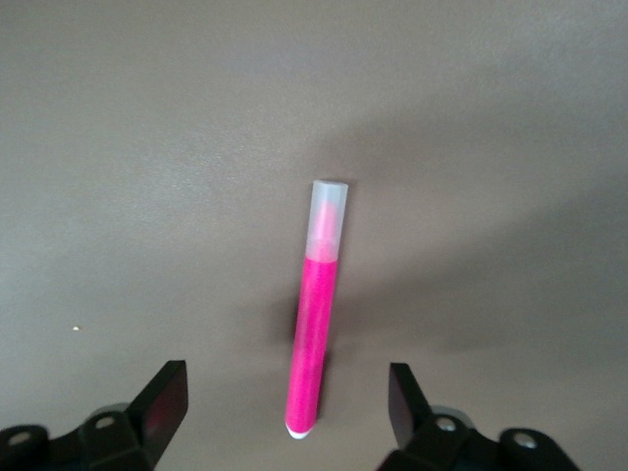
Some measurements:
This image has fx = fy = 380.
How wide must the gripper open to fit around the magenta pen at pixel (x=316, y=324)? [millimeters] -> about 15 millimeters
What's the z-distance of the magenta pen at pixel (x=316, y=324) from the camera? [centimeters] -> about 17.9 centimeters
